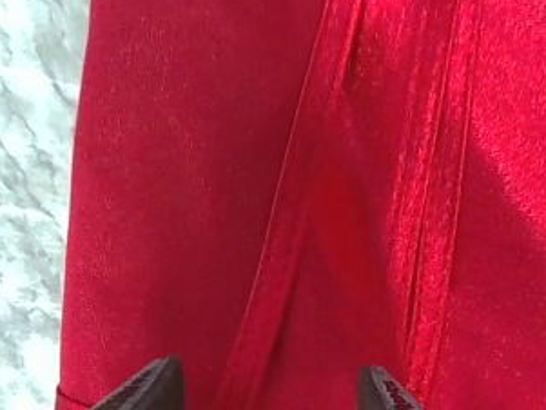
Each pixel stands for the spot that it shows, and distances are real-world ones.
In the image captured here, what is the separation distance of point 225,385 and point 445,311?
5.3 centimetres

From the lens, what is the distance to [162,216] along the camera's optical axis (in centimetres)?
16.3

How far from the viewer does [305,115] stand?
0.158 meters

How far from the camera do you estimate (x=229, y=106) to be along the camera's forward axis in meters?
0.161

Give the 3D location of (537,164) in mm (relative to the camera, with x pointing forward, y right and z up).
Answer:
(151, 56, 9)

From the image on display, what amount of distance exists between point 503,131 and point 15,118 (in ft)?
0.396

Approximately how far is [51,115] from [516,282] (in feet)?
0.396

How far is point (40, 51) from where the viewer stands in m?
0.186

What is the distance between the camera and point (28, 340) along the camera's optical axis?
0.191m

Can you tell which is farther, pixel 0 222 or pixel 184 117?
pixel 0 222

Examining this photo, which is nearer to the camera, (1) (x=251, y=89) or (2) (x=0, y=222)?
(1) (x=251, y=89)

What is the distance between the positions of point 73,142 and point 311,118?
65 mm

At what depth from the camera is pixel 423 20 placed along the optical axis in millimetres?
155

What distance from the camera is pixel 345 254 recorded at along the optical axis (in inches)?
6.17

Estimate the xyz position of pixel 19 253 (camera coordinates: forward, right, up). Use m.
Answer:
(0.190, -0.067, -0.013)

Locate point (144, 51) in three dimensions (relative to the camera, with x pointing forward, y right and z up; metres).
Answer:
(0.164, -0.028, 0.033)

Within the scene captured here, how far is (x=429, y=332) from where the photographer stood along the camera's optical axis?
0.155 m

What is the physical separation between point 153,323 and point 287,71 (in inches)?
2.55

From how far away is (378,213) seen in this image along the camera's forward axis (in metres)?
0.155

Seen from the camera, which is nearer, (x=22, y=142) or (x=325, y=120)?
(x=325, y=120)

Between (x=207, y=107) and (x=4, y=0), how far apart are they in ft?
0.215
